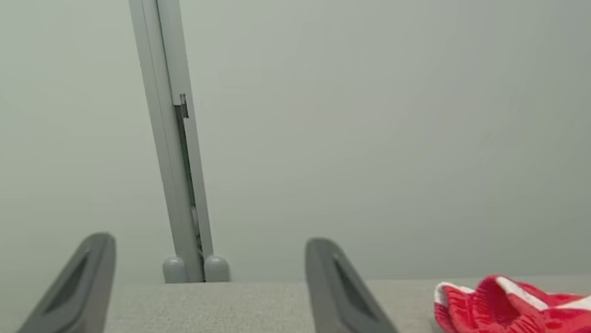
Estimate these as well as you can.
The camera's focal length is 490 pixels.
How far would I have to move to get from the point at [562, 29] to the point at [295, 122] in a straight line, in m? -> 0.329m.
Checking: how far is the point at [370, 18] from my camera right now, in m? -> 0.644m.
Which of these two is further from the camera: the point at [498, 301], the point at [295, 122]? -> The point at [295, 122].
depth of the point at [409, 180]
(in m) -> 0.703m.
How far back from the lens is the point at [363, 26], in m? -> 0.647m.
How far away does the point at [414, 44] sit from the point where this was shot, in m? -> 0.651m.
